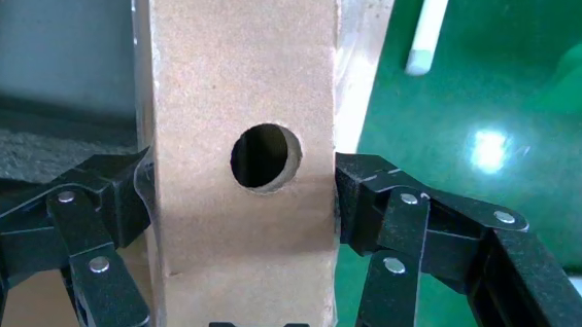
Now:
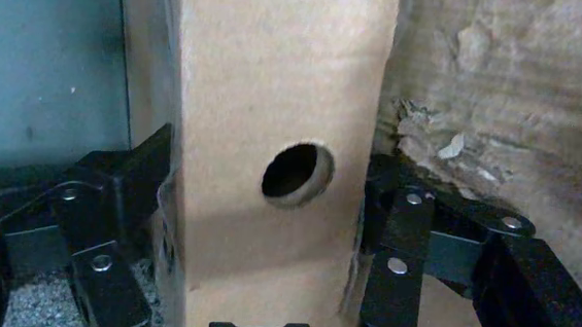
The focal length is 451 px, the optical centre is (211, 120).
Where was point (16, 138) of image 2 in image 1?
[76, 96]
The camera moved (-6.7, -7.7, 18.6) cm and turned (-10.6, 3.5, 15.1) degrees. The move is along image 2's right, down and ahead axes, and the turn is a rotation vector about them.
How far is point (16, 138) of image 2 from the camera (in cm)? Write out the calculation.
Same point in image 1: (76, 96)
Lens distortion: small
Without the rotation = (76, 96) rotated by (10.6, -3.5, -15.1) degrees = (30, 52)
Shift in y = 52 - 138 = -86 px
Pixels from centre = 52 - 120 = -68 px
Depth = (focal length * move down - pixels from centre * move ahead) / shift = (451 * (-7.7) - (-68) * 18.6) / (-86) = (-3472.7 - (-1264.8)) / (-86) = -2207.9 / (-86) = 25.7 cm
